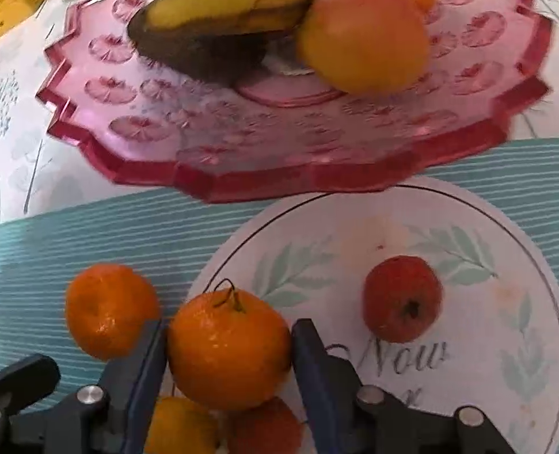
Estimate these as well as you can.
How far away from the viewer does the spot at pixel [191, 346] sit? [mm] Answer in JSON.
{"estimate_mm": 102}
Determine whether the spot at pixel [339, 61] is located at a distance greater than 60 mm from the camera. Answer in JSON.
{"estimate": true}
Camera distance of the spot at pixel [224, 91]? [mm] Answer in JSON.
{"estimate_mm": 199}
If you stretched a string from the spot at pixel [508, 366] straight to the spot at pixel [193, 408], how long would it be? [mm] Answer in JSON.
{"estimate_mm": 142}
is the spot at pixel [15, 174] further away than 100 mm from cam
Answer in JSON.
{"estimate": true}
